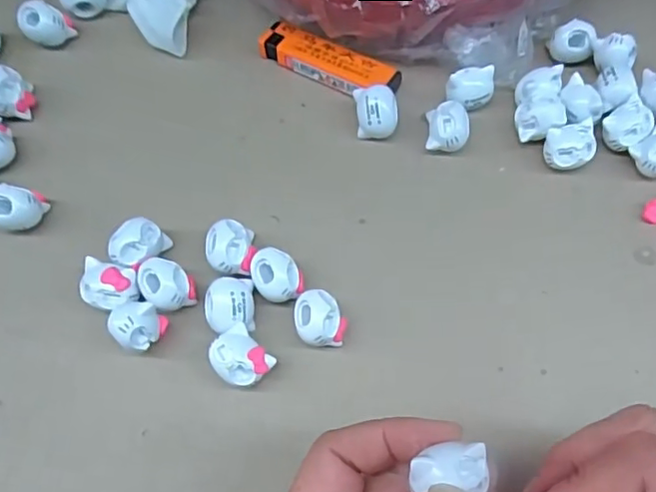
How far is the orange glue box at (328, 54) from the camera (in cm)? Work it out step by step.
Opposite edges: (260, 36), (396, 90)
Physical size ≈ 8.2 cm
Size in pixels = √((396 − 260)² + (90 − 36)²) = 146 px
Focal length ≈ 580 px
Distance from the camera = focal length × physical size / size in pixels = 580 × 8.2 / 146 = 32.6 cm
